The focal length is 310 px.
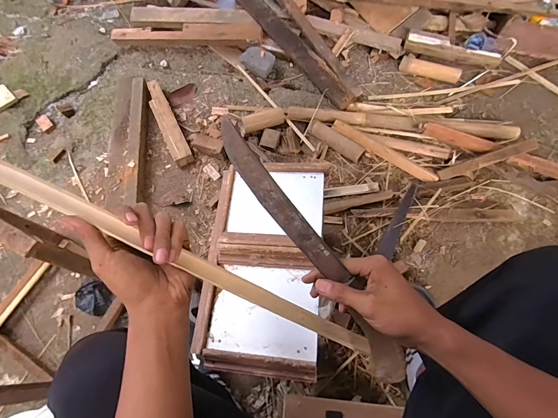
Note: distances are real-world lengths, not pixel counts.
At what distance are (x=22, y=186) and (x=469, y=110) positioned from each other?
117.2 centimetres

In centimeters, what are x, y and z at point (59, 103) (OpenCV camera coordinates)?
(-81.4, -39.1, 112.1)

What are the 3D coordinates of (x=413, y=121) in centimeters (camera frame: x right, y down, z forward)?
(40.1, -26.5, 97.0)

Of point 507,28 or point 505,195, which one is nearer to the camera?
point 505,195

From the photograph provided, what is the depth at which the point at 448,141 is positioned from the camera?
37.41 inches

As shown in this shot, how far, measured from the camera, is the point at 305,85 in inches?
43.62

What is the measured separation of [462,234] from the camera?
0.896 metres

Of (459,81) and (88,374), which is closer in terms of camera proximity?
(88,374)

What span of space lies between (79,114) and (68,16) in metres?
0.539

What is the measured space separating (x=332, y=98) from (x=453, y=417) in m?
0.853

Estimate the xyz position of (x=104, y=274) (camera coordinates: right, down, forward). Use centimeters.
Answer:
(-16.0, 6.0, 27.8)

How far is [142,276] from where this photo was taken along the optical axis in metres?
0.290

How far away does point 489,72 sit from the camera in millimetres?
1075

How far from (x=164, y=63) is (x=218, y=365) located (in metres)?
1.092

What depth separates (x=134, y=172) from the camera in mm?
902

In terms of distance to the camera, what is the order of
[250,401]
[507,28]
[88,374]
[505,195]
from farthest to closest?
[507,28] > [505,195] > [250,401] > [88,374]

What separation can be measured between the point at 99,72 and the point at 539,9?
146.6cm

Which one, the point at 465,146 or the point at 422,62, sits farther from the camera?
the point at 422,62

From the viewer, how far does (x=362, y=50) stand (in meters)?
1.123

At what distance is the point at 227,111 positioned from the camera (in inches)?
40.84

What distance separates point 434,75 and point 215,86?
740 millimetres

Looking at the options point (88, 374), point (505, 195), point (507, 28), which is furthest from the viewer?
point (507, 28)

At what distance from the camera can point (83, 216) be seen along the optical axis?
0.288 m
